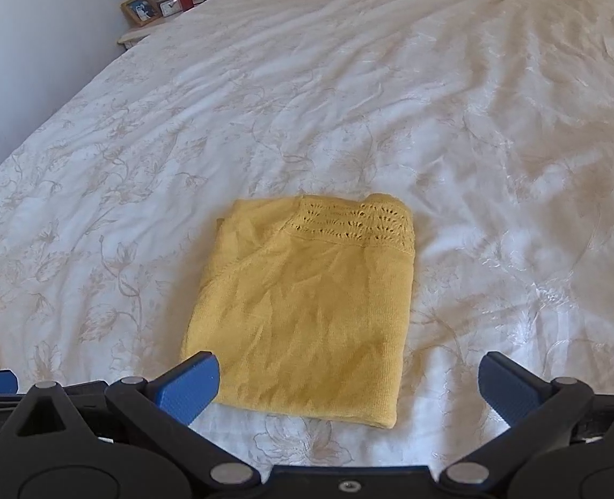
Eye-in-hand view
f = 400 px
* **sensor-to-point at column 411, row 202 distance:** 42.4 cm.
* **the point at column 355, row 361 or the point at column 489, row 455 farther away:** The point at column 355, row 361.
* **the point at column 411, row 202 distance from the point at column 393, row 122:** 16.5 cm.
* **depth at the point at column 295, row 249:** 39.3 cm.
